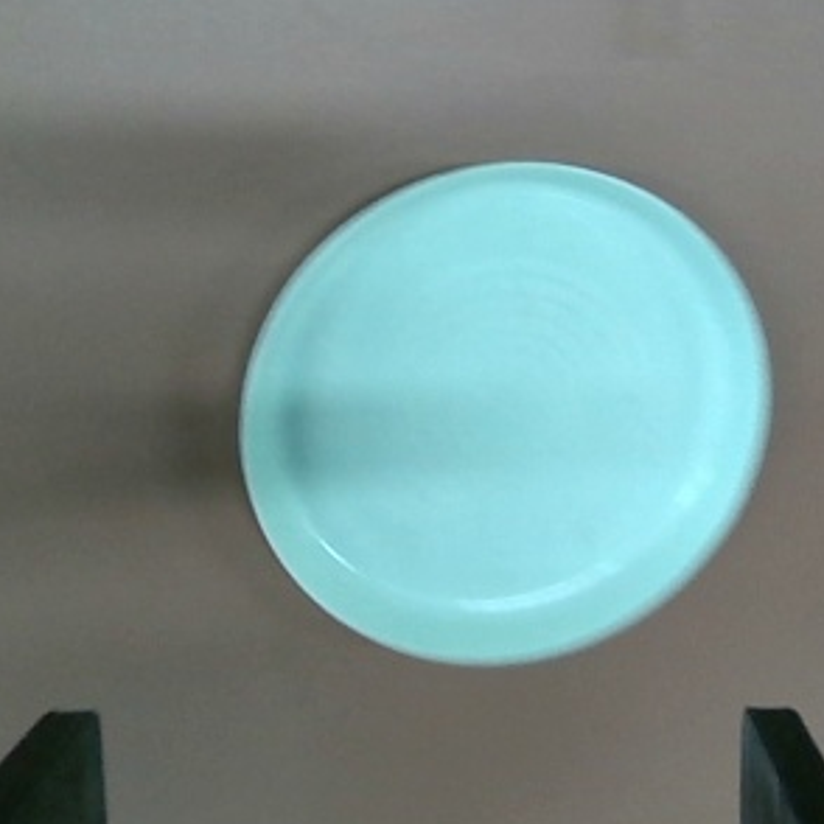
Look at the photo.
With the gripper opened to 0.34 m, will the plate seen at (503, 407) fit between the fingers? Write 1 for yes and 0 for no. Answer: 1
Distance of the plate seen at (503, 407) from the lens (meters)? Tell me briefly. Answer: It's roughly 0.390 m from the lens.
